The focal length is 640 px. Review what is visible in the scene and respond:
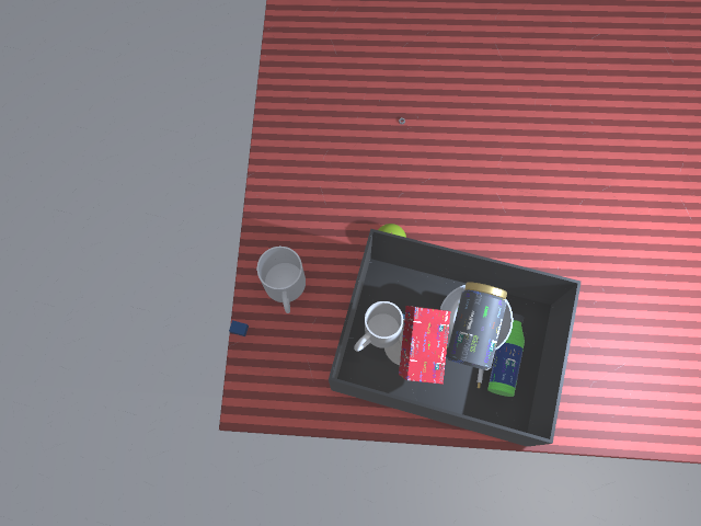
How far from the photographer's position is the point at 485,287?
45.52 inches

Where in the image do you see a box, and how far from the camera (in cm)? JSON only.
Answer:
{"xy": [424, 344], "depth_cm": 115.4}

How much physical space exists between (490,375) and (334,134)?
641 millimetres

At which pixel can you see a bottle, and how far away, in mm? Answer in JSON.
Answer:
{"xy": [508, 361], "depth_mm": 1278}

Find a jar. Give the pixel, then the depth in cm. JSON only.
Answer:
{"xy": [477, 326], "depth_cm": 114.6}

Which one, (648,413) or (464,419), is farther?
(648,413)

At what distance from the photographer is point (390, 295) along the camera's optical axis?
1.371m

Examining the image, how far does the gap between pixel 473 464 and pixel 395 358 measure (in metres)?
1.016

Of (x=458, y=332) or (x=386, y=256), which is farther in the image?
(x=386, y=256)

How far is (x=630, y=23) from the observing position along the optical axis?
5.178ft

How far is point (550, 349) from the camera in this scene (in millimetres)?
1277

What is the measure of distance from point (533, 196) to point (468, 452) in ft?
3.379

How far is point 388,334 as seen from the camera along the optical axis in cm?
122.7

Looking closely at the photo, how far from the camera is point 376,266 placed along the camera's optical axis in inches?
54.76

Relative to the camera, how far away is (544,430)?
1167 millimetres

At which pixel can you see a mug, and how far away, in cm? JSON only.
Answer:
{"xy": [381, 324], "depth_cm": 123.3}

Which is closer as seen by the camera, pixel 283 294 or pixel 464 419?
pixel 464 419

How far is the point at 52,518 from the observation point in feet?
6.766

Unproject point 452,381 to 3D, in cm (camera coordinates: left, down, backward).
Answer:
(-20.8, 24.2, -131.6)

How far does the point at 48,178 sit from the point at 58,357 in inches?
28.14

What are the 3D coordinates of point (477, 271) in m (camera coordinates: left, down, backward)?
(-0.251, 0.017, -1.290)
